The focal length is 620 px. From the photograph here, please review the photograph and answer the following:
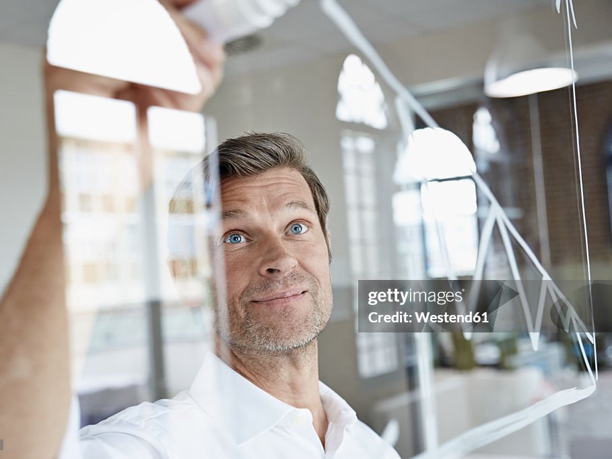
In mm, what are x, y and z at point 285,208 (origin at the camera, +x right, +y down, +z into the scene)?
(-23, -22, 673)

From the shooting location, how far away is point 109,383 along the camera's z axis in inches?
29.6

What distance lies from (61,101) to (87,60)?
64mm

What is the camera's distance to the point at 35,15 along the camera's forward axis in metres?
0.78

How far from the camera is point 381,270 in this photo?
75cm

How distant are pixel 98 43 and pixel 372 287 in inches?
17.8

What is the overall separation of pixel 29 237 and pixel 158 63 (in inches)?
11.1

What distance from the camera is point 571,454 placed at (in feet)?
2.45

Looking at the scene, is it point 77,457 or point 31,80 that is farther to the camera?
point 31,80

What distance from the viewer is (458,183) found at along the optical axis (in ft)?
2.48

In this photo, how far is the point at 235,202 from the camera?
0.68 metres

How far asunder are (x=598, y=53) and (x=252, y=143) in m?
0.44

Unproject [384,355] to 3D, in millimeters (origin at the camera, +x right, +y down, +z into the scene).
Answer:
(95, 153, 753)

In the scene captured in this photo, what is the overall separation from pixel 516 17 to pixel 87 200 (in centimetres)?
57

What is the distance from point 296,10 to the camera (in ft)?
2.47

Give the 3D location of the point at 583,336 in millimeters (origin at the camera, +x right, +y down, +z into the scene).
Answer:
(337, 130, 757)

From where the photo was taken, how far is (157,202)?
0.76 meters

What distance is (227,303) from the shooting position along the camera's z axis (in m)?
0.69

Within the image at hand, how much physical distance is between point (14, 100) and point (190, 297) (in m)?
0.37
